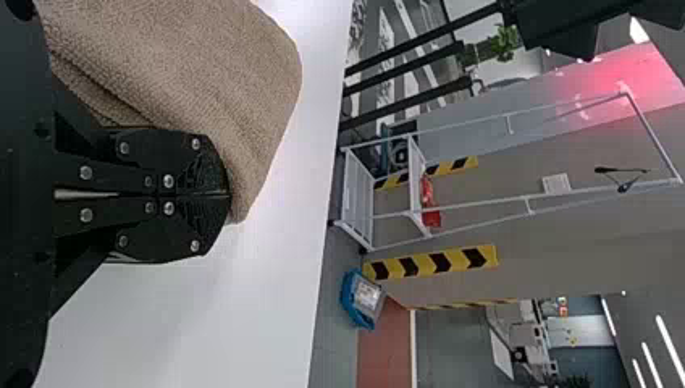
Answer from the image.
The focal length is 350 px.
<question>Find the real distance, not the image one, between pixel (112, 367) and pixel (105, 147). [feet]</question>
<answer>0.4 feet</answer>
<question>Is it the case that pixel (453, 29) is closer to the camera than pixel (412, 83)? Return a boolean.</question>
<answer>true</answer>
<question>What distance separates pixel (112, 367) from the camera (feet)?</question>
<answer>0.6 feet</answer>
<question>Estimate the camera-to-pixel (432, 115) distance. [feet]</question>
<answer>8.6 feet</answer>
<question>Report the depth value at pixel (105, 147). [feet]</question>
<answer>0.5 feet</answer>
